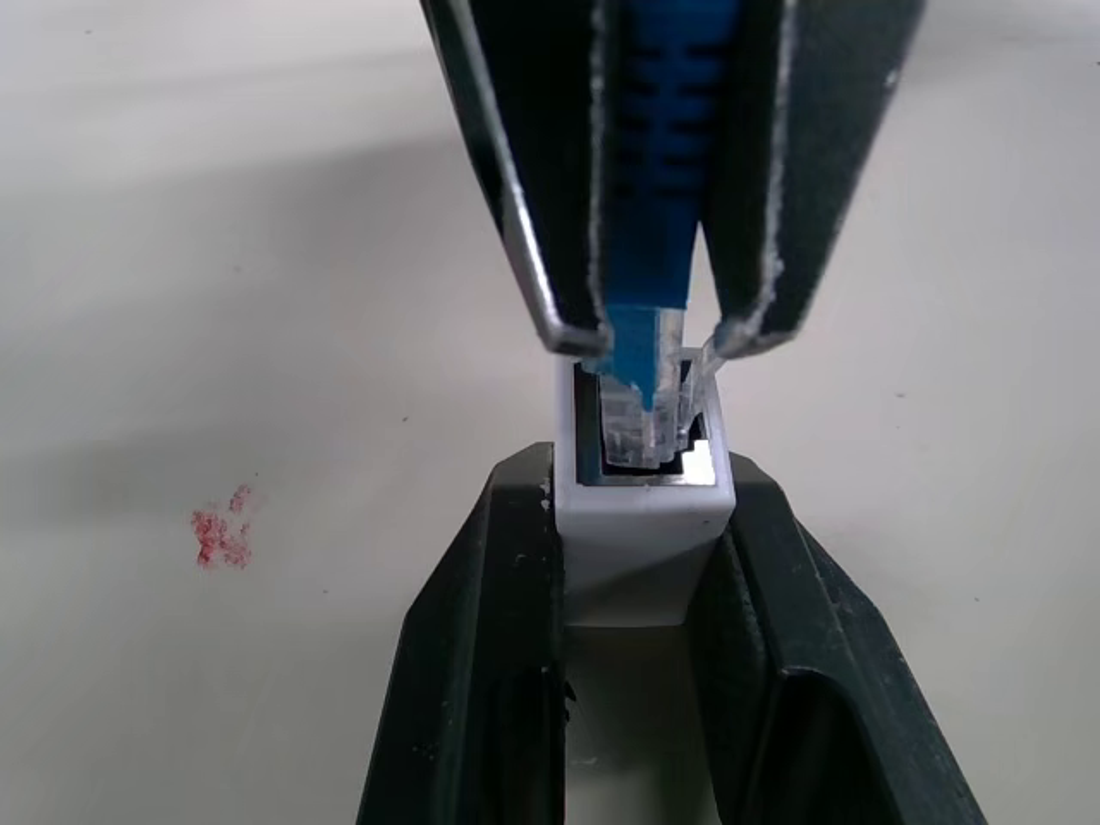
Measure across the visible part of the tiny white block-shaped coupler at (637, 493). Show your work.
Physical size ≈ 1.8 cm
Edges: (556, 493), (733, 493)
Size in pixels = 733 - 556 = 177 px
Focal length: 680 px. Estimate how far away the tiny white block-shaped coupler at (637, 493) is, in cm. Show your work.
Depth = focal length · physical size / size in pixels = 680 · 1.8 / 177 = 6.9 cm
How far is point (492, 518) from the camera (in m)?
0.071
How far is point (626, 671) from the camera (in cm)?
8.6
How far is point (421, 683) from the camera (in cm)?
6.0
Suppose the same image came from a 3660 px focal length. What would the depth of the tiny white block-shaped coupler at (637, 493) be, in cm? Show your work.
Depth = focal length · physical size / size in pixels = 3660 · 1.8 / 177 = 37.2 cm
